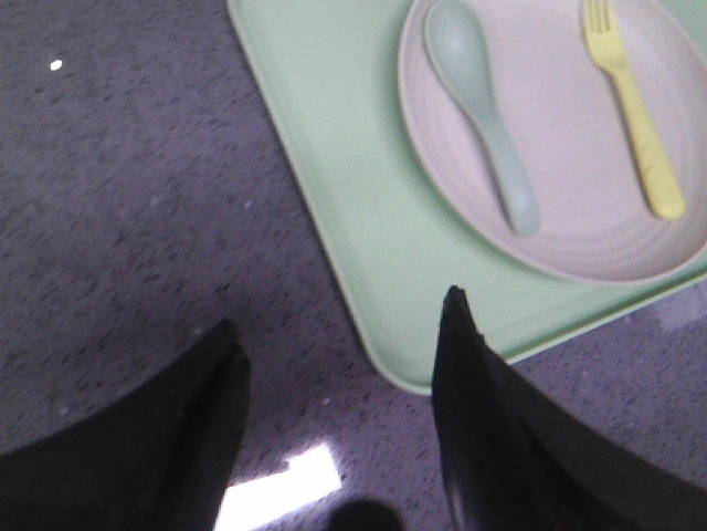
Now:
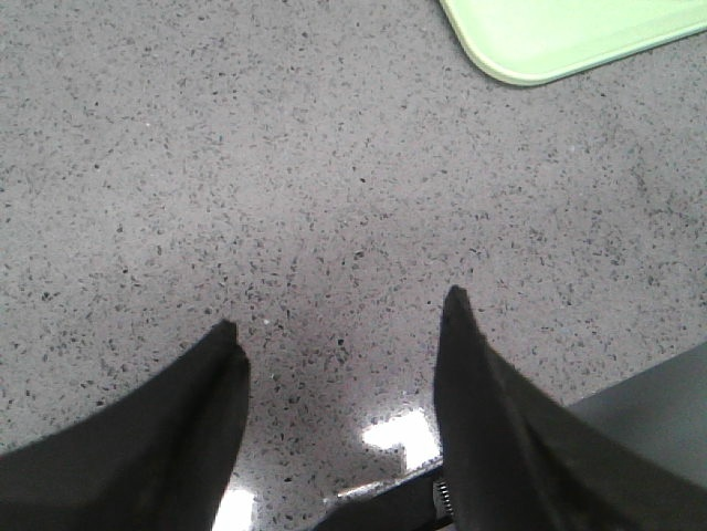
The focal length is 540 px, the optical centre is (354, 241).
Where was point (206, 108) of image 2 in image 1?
hidden
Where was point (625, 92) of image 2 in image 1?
hidden
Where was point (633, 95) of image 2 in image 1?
hidden
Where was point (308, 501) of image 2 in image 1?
out of view
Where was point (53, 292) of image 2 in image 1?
out of view
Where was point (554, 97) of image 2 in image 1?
hidden
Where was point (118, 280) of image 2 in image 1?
out of view
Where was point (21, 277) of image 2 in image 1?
out of view
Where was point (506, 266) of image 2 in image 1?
out of view
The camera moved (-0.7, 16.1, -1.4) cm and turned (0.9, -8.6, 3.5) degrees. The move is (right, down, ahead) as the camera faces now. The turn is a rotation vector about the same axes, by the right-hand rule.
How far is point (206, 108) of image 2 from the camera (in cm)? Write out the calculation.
Match in image 1: hidden, so can't triangulate
Depth by eye ~ 26.8 cm
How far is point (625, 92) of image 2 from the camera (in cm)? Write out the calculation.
Match in image 1: hidden, so can't triangulate
Depth by eye ~ 29.5 cm
